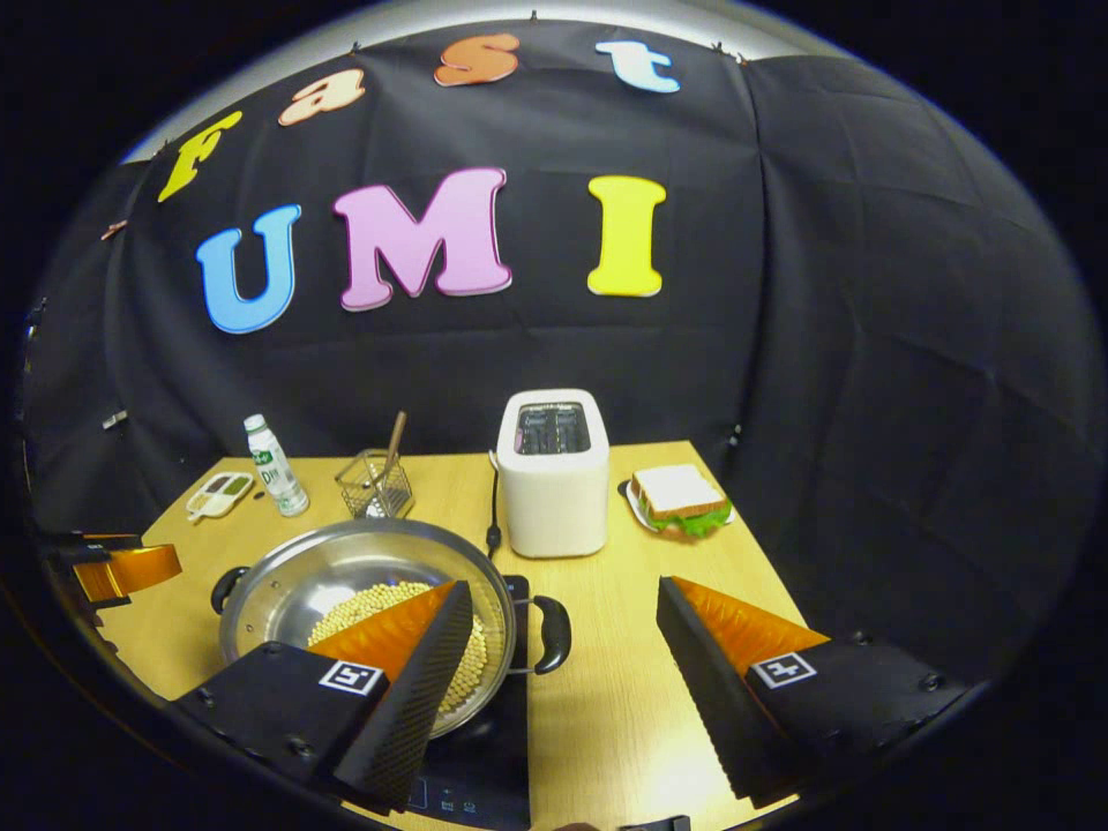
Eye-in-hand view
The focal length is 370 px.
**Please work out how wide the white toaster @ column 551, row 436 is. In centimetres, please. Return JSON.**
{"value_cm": 11.4}

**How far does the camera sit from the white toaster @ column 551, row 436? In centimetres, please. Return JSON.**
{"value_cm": 43.8}

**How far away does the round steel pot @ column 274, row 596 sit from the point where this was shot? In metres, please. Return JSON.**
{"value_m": 0.253}

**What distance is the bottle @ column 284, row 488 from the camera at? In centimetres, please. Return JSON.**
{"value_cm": 49.9}

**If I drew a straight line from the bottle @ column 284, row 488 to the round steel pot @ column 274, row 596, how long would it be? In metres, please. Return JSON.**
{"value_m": 0.314}

